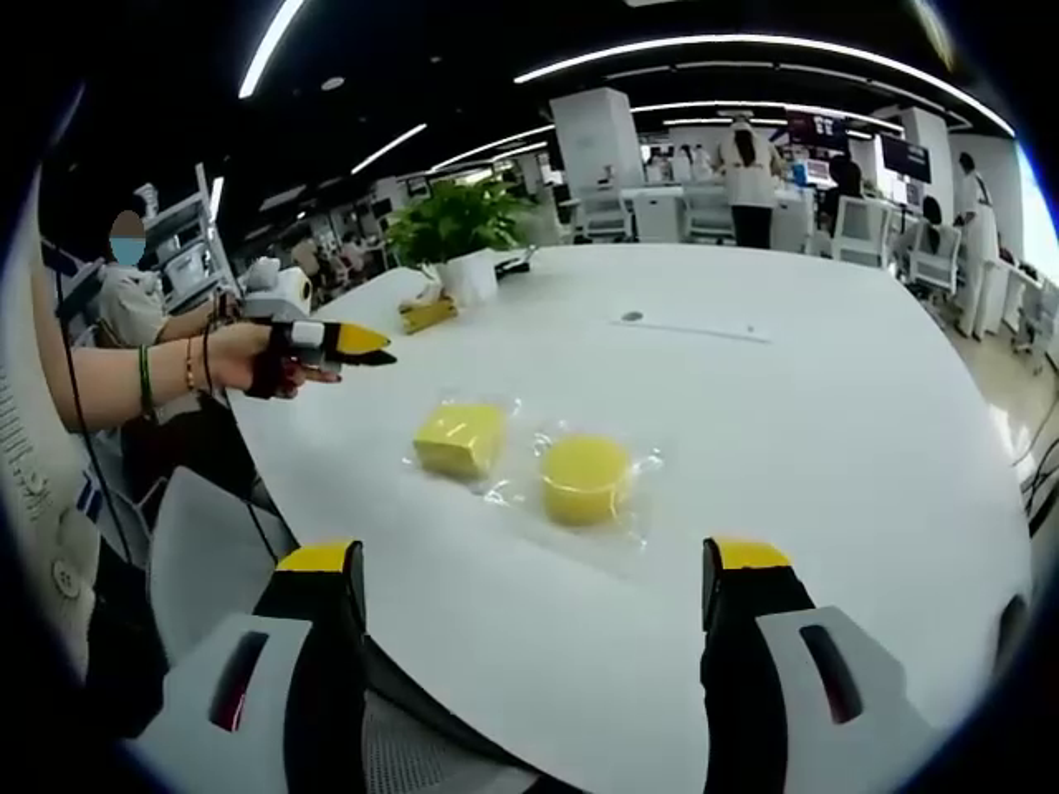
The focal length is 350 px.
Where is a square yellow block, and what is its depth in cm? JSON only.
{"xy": [457, 442], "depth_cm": 35.4}
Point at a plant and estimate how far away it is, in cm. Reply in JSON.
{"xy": [465, 219], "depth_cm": 73.2}
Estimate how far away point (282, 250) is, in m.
4.443
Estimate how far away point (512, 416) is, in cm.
43.8
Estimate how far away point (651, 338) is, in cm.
52.1
